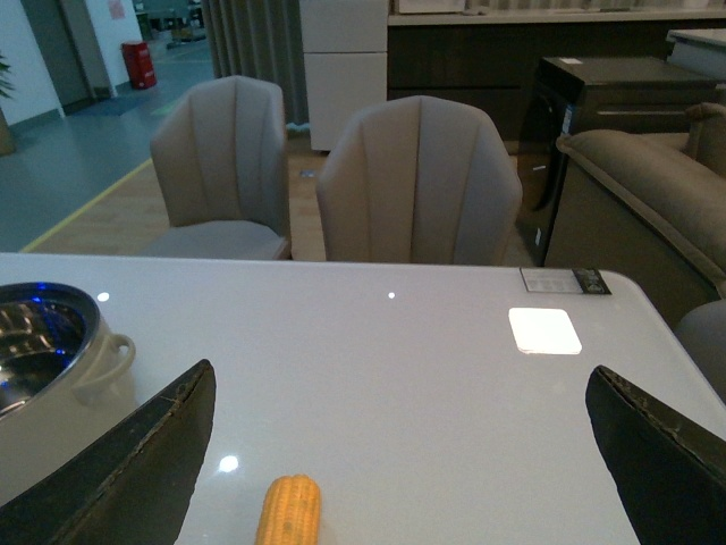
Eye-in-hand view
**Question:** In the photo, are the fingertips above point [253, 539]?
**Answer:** yes

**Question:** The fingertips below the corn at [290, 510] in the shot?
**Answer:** no

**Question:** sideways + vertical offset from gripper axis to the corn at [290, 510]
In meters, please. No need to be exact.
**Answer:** 0.07 meters to the left and 0.29 meters down

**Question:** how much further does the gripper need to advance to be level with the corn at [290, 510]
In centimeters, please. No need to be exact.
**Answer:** 15 centimeters

